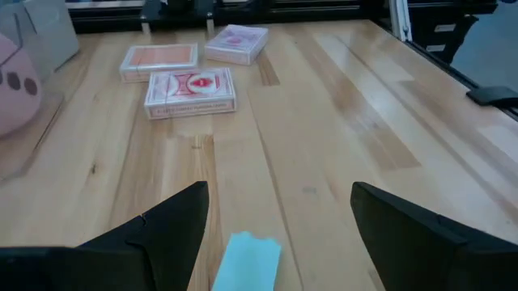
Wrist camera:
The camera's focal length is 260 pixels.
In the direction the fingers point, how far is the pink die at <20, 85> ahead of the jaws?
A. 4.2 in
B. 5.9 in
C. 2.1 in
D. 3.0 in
B
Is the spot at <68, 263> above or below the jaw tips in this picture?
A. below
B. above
A
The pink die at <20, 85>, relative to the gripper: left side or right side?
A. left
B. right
A
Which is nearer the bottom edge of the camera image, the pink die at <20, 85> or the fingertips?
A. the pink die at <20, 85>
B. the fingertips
B
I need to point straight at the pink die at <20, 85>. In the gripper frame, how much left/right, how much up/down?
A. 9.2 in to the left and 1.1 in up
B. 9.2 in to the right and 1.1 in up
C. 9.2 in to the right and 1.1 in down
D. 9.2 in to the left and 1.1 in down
A
